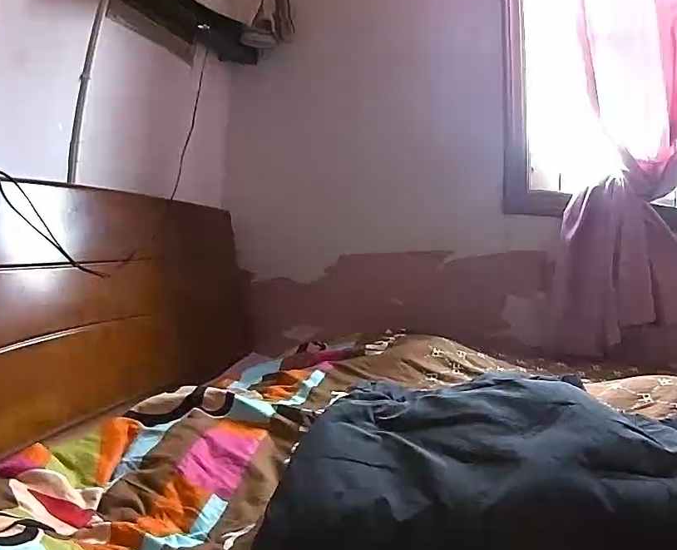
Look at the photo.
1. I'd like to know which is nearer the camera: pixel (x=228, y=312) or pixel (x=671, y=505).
Between pixel (x=228, y=312) and pixel (x=671, y=505), the lens is nearest to pixel (x=671, y=505).
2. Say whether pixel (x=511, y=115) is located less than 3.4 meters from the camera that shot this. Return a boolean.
True
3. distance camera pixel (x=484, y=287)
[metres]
Measured from the camera, pixel (x=484, y=287) is 1.51 meters away.
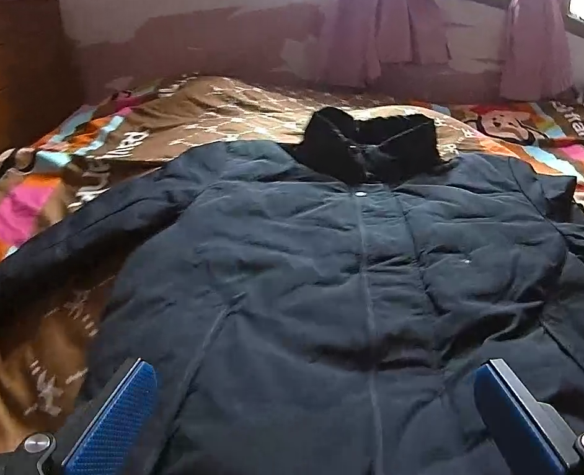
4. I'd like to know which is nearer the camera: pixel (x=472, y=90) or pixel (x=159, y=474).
Between pixel (x=472, y=90) and pixel (x=159, y=474), the lens is nearest to pixel (x=159, y=474).
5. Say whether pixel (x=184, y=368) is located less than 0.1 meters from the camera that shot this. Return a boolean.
False
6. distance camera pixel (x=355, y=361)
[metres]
Measured from the camera, pixel (x=355, y=361) is 0.29 meters away.
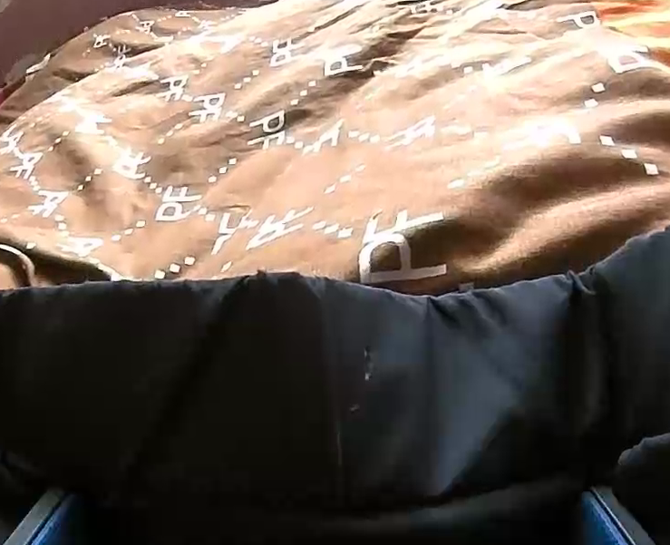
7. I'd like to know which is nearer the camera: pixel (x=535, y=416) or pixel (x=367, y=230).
Between pixel (x=535, y=416) and pixel (x=367, y=230), the lens is nearest to pixel (x=535, y=416).
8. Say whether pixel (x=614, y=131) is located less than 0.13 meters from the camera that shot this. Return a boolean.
False
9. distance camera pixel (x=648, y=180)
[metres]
Measured from the camera, pixel (x=648, y=180) is 0.14 meters away.
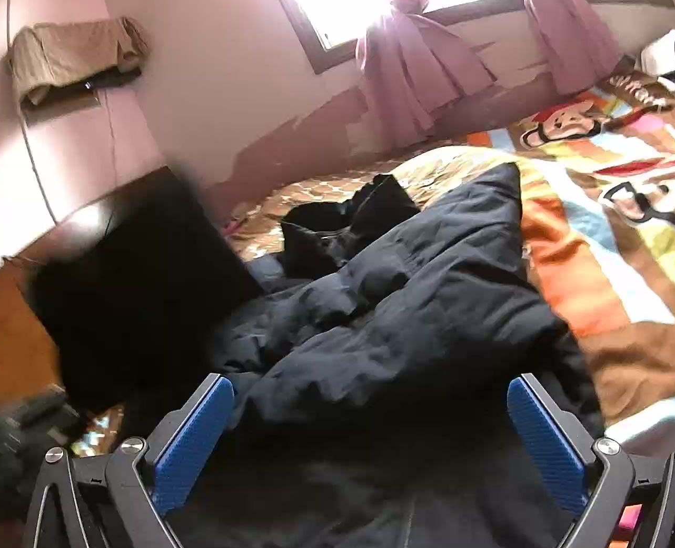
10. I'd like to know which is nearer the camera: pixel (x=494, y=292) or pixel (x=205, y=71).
Between pixel (x=494, y=292) and pixel (x=205, y=71), the lens is nearest to pixel (x=494, y=292).
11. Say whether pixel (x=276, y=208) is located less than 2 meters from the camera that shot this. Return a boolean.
True
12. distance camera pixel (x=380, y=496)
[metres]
Measured from the camera, pixel (x=380, y=496) is 0.15 meters away.
